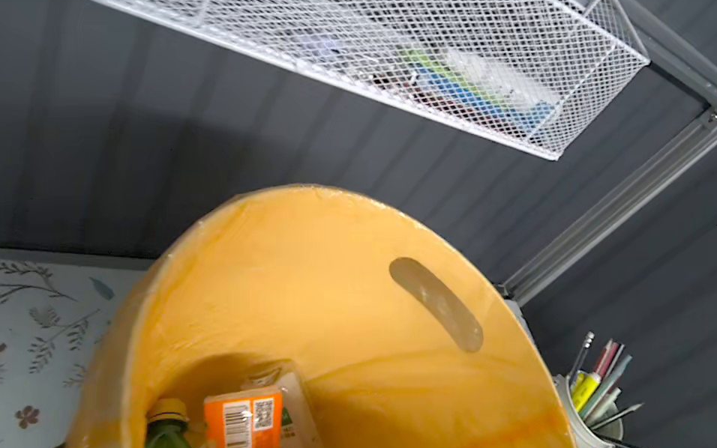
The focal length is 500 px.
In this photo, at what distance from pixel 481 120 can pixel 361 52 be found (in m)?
0.107

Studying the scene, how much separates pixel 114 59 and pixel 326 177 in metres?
0.244

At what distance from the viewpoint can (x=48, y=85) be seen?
0.413 meters

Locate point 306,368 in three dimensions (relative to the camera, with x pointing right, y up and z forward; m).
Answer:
(-0.045, -0.122, 0.463)

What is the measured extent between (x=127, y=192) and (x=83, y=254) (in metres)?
0.102

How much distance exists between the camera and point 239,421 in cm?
36.6

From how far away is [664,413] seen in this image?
0.713 metres

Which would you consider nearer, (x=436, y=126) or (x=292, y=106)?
(x=292, y=106)

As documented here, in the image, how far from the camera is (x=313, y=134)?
52.7cm

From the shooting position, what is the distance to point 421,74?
360 millimetres

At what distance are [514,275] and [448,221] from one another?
27.7 centimetres

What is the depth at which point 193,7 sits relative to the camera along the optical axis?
253 mm

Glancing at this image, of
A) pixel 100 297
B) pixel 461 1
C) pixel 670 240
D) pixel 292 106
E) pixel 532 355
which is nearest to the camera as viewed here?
pixel 532 355

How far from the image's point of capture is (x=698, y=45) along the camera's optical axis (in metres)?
0.566

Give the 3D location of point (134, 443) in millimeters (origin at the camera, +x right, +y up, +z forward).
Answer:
(-77, -71, 183)

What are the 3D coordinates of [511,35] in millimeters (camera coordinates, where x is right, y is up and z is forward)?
(116, 132, 368)

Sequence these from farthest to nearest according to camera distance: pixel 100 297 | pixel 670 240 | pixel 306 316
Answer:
1. pixel 670 240
2. pixel 100 297
3. pixel 306 316

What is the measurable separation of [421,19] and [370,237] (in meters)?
0.152

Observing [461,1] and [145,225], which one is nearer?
[461,1]

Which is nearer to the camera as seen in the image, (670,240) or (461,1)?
(461,1)

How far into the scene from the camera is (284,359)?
1.504 feet

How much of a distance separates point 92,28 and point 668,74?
0.623 m

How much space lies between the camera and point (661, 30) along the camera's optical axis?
1.697ft
